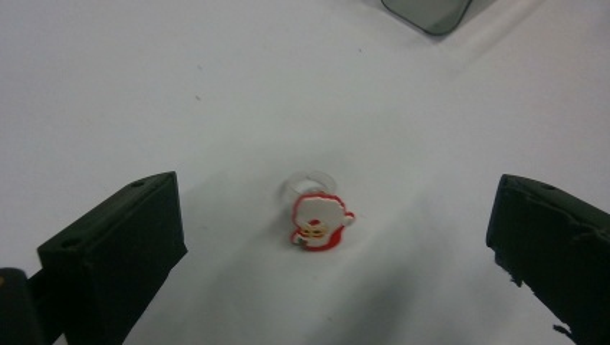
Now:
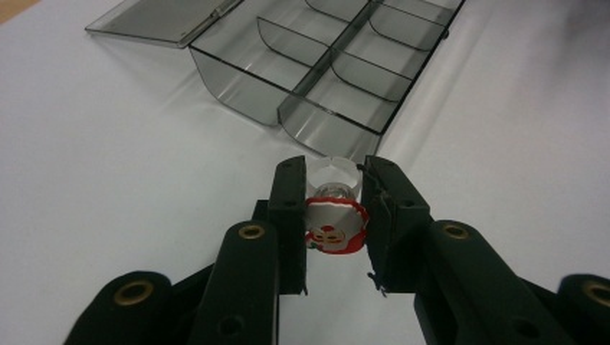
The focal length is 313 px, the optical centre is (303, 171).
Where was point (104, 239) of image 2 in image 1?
[199, 30]
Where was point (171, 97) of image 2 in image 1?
out of view
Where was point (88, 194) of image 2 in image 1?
[190, 0]
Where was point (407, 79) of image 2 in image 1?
out of view
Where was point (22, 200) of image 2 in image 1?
out of view
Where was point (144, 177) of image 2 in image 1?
[242, 0]
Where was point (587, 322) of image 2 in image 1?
on the gripper
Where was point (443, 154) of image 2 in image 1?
[522, 48]
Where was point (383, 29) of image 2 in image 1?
out of view
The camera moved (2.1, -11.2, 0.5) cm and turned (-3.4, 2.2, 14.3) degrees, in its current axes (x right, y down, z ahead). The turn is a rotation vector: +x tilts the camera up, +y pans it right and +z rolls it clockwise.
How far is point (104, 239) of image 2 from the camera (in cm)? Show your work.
Match in image 1: (199, 30)
Lens distortion: small
Without the rotation = (199, 30) rotated by (3.4, -2.2, -14.3) degrees = (147, 38)
Disparity in y = 38 - 239 = -201 px
Pixels from centre = 38 - 171 = -133 px
Depth = (focal length · move down - pixels from centre · move ahead) / disparity = (313 · (-11.2) - (-133) · 0.5) / (-201) = (-3505.6 - (-66.5)) / (-201) = -3439.1 / (-201) = 17.1 cm
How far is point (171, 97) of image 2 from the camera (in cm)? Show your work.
Match in image 1: out of view, so can't triangulate
Estimated depth ≈ 21.6 cm
